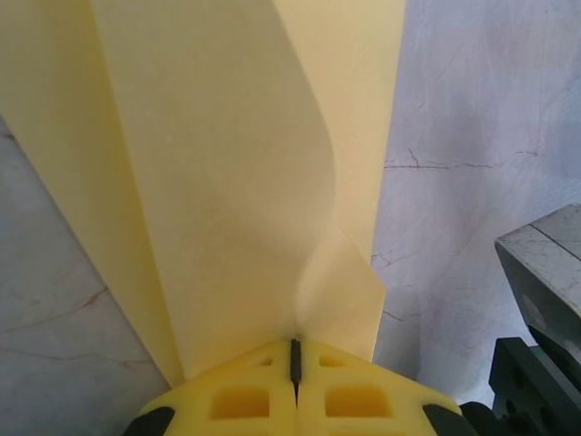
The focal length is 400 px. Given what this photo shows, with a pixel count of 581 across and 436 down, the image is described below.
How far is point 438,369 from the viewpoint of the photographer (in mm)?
161

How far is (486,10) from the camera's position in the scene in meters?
0.12

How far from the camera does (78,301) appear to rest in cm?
6.0

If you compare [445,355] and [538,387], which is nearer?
[538,387]

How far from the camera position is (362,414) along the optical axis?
72mm

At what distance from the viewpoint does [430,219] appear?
0.411ft

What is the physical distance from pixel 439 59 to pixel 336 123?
44 millimetres

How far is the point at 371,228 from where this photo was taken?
0.10m

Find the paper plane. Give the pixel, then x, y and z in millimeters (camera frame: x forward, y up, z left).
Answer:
(229, 173), at (72, 8, 11)

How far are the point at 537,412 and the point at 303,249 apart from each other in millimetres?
98

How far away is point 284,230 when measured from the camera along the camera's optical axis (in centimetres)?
8.3

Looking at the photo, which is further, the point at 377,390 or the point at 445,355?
the point at 445,355

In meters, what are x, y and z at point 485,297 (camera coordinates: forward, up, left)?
(0.176, -0.036, -0.087)

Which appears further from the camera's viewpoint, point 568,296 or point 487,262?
point 487,262

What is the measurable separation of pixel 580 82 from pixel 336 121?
176 mm

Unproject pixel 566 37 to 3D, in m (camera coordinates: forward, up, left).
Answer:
(0.165, 0.077, -0.118)

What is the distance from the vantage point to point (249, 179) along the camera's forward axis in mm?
75
